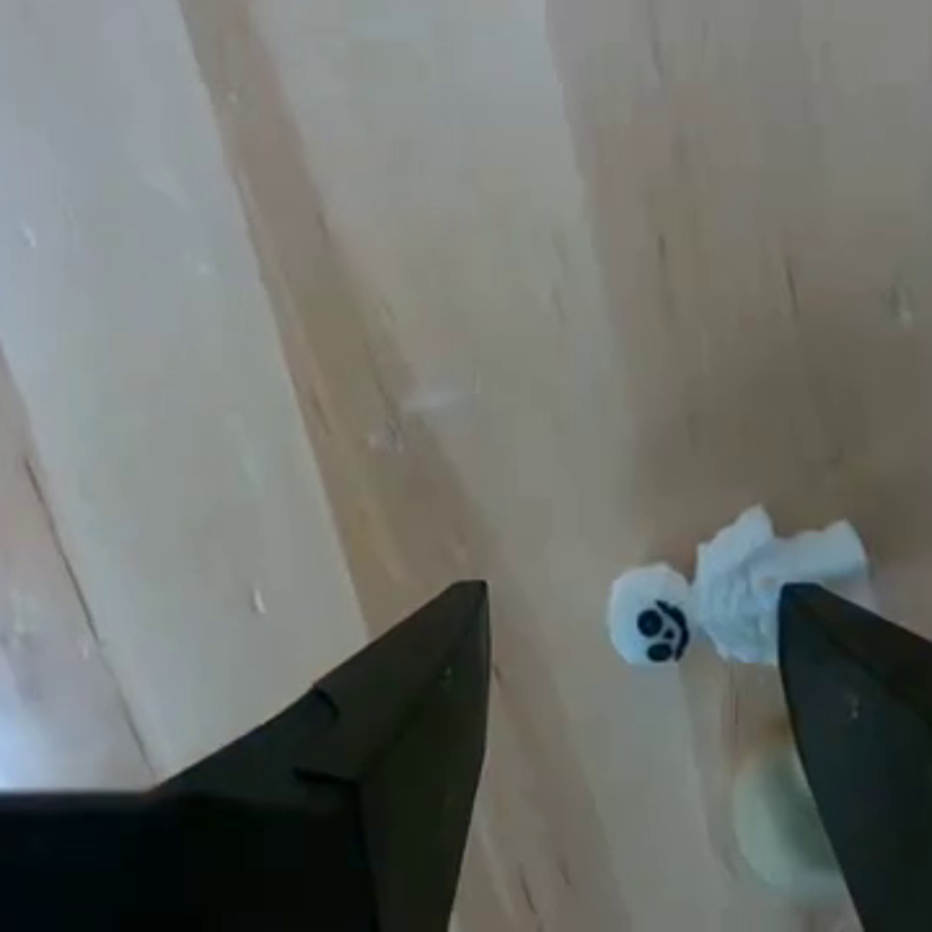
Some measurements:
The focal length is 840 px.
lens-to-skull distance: 0.123 meters.
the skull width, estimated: 0.011 meters.
